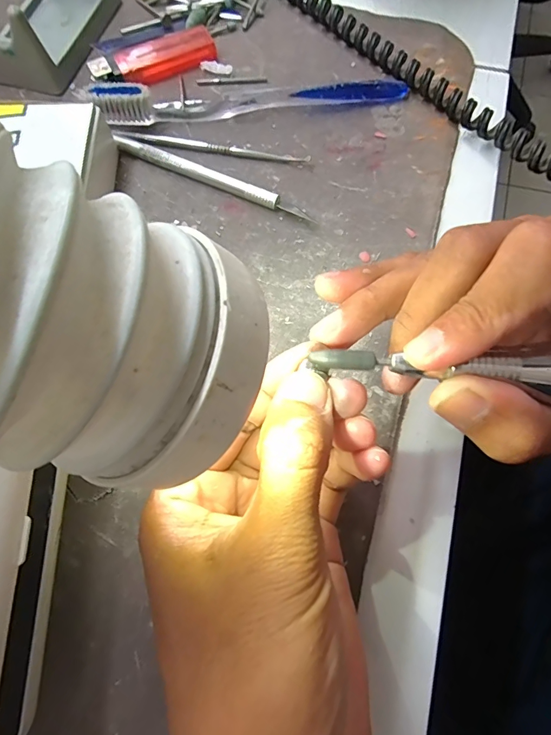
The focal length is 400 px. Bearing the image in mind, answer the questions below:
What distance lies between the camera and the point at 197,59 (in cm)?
25.5

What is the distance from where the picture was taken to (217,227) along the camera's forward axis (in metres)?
0.22

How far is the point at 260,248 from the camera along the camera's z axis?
8.43 inches

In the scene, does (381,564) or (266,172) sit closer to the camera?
(381,564)

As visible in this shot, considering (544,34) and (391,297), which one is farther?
(544,34)

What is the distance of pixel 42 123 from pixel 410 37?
23.8cm

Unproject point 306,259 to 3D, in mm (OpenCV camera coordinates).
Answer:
(16, -58, 211)

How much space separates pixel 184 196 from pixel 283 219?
58 millimetres

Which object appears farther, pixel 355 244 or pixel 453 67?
pixel 453 67

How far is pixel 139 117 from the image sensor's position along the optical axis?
0.765ft

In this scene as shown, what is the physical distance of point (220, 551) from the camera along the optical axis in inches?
4.35

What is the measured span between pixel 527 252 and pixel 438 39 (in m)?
0.25

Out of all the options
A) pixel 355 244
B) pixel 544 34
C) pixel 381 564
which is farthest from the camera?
pixel 544 34

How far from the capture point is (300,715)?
86 millimetres

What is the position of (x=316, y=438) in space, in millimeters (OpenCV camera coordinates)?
(11, 19, 106)

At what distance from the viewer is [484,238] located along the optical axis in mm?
115

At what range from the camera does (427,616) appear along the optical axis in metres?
0.16

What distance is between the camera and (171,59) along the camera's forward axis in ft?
0.83

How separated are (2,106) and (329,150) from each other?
0.579 feet

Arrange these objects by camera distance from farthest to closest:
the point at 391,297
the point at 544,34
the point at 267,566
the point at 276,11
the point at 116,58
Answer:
the point at 544,34 → the point at 276,11 → the point at 116,58 → the point at 391,297 → the point at 267,566

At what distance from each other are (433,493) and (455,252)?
10.7cm

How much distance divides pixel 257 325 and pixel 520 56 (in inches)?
68.13

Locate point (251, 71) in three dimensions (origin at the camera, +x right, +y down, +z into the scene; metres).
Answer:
(-0.015, -0.192, 0.257)
